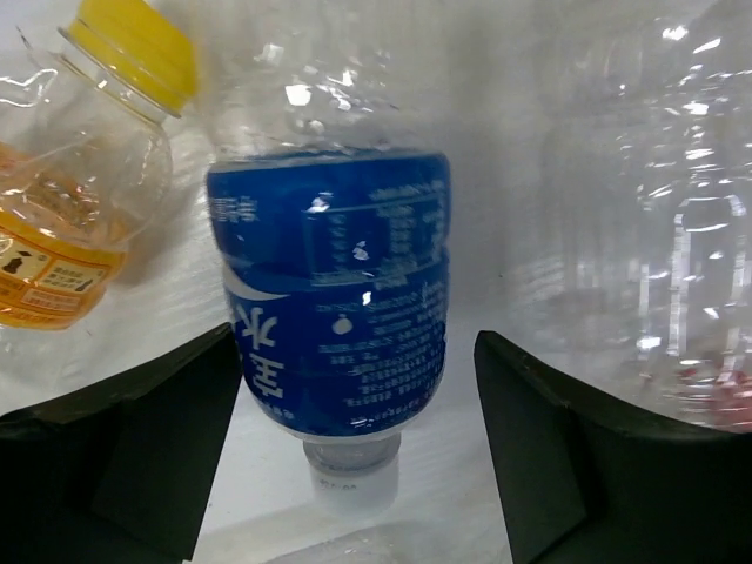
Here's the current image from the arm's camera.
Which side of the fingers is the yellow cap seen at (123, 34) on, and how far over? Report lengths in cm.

5.4 cm to the left.

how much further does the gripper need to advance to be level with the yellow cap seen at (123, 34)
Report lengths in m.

0.033 m.

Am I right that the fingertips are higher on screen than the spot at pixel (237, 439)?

Yes.

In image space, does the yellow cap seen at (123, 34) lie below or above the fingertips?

Above.

